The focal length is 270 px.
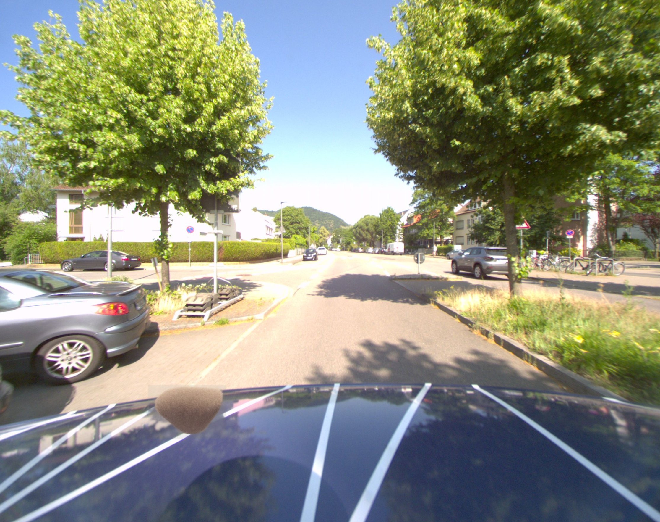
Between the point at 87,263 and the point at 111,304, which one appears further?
the point at 87,263

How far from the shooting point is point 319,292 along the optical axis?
33.0 feet

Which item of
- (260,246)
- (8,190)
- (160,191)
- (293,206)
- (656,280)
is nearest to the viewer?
(160,191)

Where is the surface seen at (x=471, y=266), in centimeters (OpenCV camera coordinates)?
(678, 25, 1262)

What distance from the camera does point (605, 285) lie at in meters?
11.6

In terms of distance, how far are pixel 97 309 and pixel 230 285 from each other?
8.97m

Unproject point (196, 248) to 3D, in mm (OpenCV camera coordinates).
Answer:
(-10005, -952, 20671)

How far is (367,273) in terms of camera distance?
56.2 ft

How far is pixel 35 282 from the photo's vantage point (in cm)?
408

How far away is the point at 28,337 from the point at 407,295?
8.49m

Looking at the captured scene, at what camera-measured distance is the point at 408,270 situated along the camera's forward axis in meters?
18.3

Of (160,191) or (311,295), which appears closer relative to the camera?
(160,191)

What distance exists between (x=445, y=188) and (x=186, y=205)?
5.71 meters

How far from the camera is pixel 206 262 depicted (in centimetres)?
2113

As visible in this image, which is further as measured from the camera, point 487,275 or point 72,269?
point 72,269

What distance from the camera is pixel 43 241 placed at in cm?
2512

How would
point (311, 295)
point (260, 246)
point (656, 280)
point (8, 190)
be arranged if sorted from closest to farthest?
point (311, 295) < point (656, 280) < point (260, 246) < point (8, 190)

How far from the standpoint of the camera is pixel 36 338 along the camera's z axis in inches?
122

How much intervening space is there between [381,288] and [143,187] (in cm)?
846

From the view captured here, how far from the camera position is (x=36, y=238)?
79.8ft

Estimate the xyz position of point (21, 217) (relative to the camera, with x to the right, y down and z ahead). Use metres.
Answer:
(-37.64, -5.41, 33.84)

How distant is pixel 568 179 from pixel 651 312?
555 centimetres

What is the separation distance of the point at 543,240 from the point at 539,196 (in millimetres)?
29187
